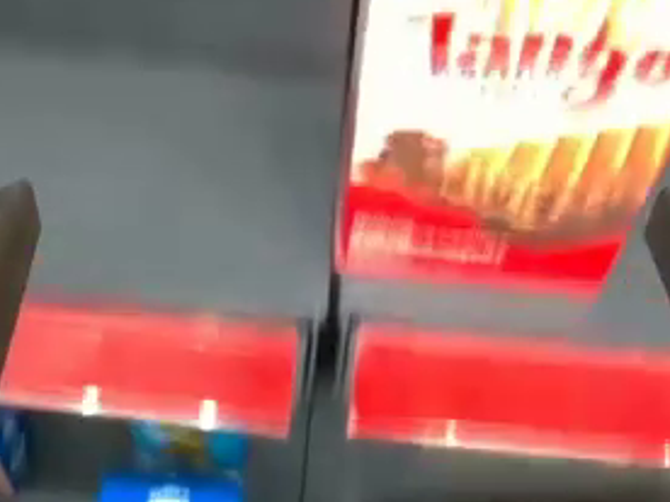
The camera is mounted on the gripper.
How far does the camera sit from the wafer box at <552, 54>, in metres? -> Its depth is about 0.215 m.
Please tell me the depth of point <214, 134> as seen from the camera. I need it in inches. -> Depth: 13.3 in.
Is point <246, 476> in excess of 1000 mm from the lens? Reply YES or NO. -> NO.
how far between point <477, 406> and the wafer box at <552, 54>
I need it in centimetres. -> Just about 12.8 cm.
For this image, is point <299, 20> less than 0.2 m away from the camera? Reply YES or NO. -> NO.
